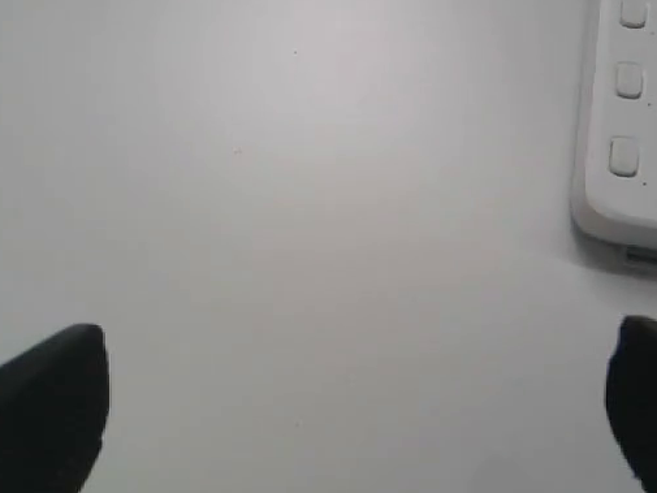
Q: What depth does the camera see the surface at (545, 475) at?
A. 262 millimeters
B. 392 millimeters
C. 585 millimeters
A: A
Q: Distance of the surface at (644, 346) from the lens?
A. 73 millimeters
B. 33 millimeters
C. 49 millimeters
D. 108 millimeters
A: D
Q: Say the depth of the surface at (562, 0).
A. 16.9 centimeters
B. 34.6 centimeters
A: B
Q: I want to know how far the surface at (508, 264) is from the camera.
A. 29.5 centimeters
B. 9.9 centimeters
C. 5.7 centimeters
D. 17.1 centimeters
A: A
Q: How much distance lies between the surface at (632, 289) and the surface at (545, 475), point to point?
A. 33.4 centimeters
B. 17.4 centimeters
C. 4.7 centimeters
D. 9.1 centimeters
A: D
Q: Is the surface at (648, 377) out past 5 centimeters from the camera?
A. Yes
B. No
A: A
